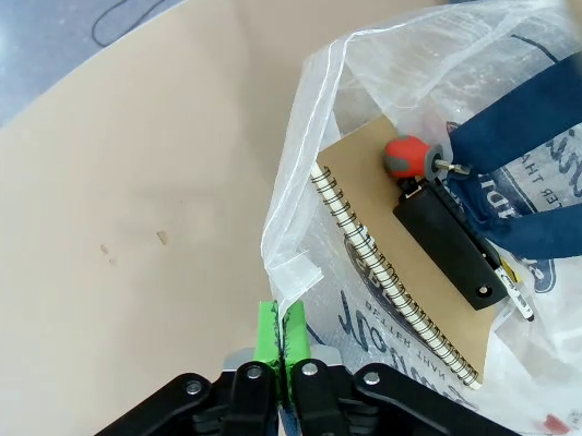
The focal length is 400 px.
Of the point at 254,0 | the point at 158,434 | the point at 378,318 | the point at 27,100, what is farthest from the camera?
the point at 27,100

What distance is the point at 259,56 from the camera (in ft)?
1.12

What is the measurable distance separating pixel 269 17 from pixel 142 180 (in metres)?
0.19

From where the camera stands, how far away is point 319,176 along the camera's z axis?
0.23 meters

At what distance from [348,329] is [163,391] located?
12.4 cm

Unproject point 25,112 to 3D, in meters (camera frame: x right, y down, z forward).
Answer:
(-0.272, -0.108, 0.332)

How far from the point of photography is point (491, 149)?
223 mm

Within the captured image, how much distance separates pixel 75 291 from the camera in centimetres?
34.1

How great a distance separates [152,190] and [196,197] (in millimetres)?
41

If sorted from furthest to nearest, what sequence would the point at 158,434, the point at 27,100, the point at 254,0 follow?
1. the point at 27,100
2. the point at 254,0
3. the point at 158,434

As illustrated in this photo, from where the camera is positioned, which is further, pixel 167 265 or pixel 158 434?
pixel 167 265

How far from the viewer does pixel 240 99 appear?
343mm

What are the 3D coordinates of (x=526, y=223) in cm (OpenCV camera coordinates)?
(15.4, 0.4, 22.7)

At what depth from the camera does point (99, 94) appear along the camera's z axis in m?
0.34

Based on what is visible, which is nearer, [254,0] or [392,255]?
[392,255]

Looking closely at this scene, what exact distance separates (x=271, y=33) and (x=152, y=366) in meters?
0.34

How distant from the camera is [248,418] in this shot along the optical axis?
0.275 ft

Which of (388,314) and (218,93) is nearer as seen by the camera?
(388,314)

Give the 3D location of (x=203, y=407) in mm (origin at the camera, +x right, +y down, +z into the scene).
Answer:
(-23, 49, 94)

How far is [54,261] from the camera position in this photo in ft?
1.11

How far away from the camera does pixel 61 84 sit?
33.3 centimetres

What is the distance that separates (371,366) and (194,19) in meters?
0.35

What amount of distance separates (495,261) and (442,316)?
0.06 metres
